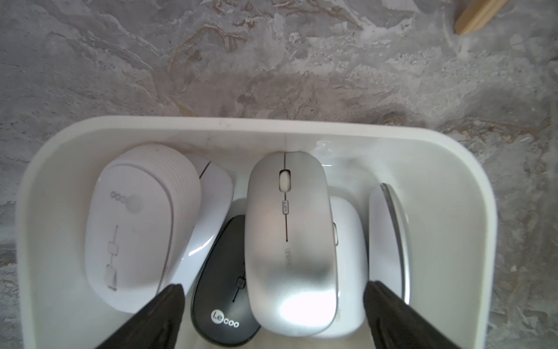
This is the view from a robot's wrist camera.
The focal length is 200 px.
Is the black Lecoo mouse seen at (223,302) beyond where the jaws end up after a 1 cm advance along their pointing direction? yes
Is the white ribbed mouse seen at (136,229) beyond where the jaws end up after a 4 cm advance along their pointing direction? no
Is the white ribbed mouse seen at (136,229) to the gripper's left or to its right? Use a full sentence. Relative to the end effector, the white ribbed mouse seen at (136,229) falls on the left.
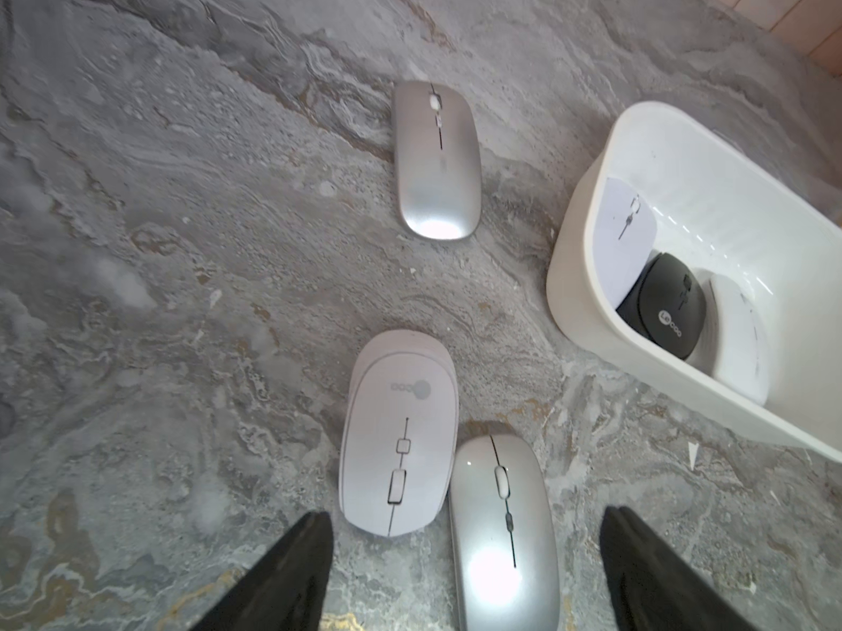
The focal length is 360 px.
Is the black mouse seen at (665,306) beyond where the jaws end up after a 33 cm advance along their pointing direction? no
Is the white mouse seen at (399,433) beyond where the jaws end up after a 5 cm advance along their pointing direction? yes
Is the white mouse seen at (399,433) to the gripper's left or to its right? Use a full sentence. Relative to the end effector, the white mouse seen at (399,433) falls on the left.
